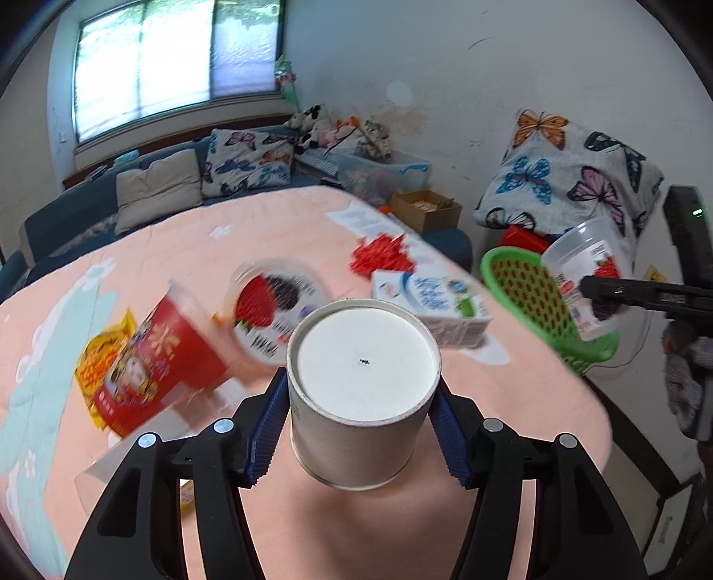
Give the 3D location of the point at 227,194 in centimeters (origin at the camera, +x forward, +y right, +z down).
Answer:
(143.3, -77.6, -66.0)

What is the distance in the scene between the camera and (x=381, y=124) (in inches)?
51.46

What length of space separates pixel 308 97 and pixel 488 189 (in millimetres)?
1766

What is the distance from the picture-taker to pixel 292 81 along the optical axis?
59.76 inches

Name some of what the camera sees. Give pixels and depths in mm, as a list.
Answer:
- pink tablecloth [187, 241]: 387 mm
- paper cup [362, 396]: 81 mm

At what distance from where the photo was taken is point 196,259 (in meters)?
0.346

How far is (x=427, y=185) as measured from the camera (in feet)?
4.080

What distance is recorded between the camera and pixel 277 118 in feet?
6.011

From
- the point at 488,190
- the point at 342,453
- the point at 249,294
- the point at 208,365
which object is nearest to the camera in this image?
the point at 342,453

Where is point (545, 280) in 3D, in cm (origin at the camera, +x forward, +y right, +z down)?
(44.5, 37.2, -4.6)

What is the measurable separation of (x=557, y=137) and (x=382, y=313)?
0.889m

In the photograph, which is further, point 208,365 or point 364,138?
point 364,138

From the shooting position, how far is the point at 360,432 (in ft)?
0.250

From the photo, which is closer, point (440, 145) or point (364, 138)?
point (440, 145)

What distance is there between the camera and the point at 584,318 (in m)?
0.174

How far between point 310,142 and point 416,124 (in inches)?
30.67

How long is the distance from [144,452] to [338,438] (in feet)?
0.203

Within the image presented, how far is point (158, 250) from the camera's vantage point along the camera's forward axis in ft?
1.193
